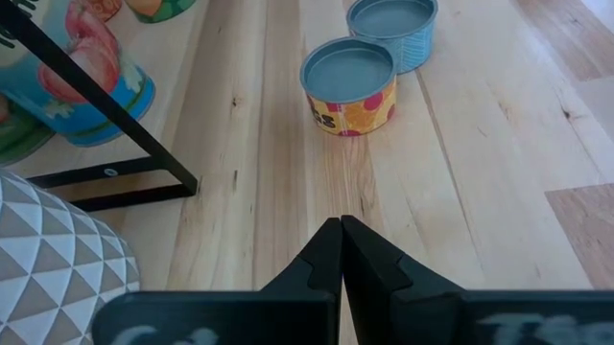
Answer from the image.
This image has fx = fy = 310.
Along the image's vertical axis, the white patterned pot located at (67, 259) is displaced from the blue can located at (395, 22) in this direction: down.
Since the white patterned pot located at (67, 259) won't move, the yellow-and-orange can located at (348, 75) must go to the left in the image to meet it.
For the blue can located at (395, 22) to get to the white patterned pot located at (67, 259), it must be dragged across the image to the left.
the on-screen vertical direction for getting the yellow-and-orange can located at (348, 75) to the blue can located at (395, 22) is up
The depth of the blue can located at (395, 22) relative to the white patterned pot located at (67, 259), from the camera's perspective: farther.
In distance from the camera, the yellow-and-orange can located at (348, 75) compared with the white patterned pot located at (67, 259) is farther.
